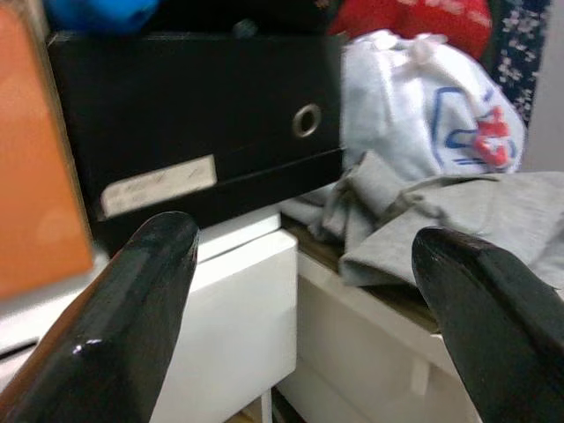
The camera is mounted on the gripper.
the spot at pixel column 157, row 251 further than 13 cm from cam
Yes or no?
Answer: No.
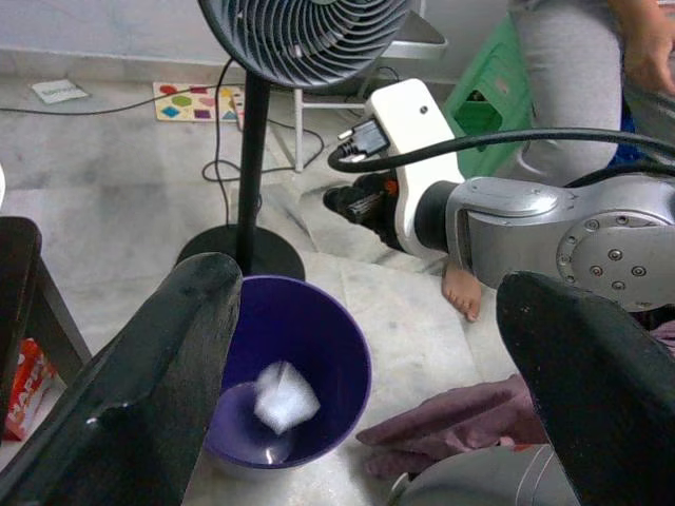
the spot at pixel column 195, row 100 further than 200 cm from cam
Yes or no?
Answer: No.
